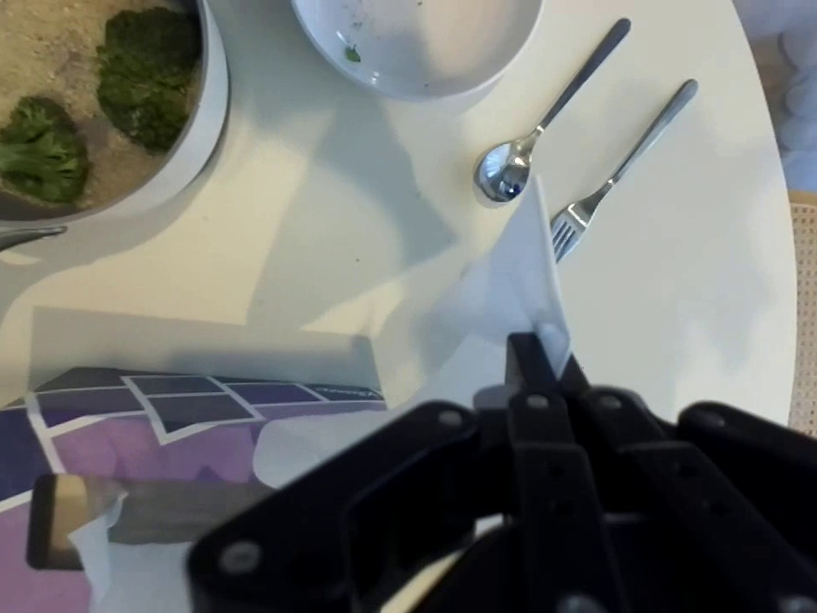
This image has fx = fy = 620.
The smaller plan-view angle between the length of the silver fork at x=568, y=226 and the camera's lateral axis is 51 degrees.
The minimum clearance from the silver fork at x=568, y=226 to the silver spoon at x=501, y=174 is 1.6 inches.
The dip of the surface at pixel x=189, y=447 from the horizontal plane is 1 degree.
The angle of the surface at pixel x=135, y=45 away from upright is 76 degrees.
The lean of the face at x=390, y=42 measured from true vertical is 83 degrees.
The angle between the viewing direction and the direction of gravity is 11 degrees.
